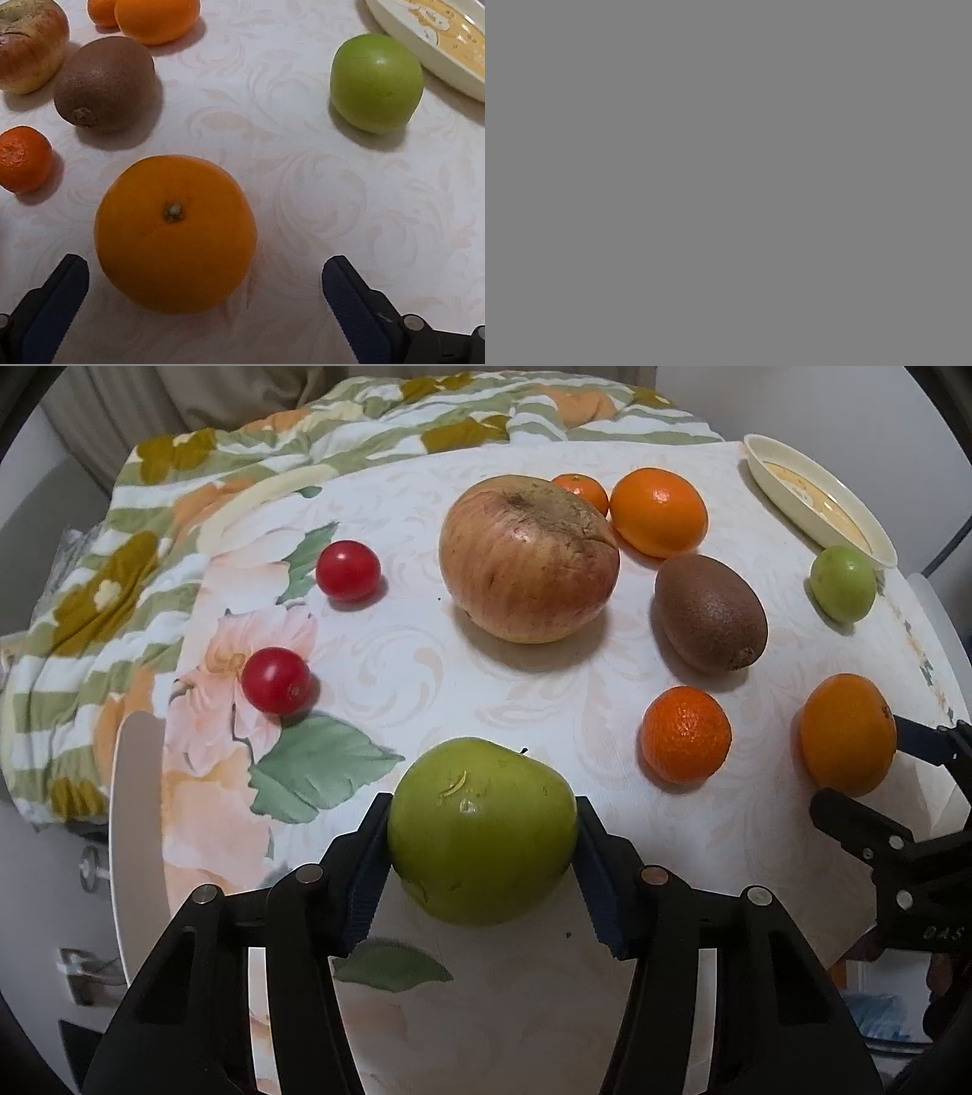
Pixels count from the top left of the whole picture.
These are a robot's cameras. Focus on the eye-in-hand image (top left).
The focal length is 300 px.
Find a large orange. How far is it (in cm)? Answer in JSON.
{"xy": [176, 234], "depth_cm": 8.5}
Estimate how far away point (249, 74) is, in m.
0.171
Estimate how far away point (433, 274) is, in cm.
10.9
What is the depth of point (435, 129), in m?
0.145
